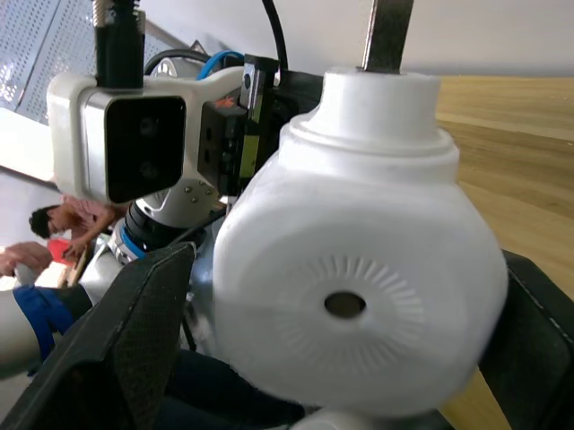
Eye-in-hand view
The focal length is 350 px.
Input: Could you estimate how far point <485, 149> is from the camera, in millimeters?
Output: 342mm.
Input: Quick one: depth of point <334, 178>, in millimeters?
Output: It's 67mm away.
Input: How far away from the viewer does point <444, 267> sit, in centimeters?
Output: Point <444, 267> sits about 6.7cm away.
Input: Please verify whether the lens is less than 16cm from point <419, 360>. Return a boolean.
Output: true
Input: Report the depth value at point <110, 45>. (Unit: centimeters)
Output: It's 11.9cm away.
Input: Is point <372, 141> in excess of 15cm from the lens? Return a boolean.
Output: false
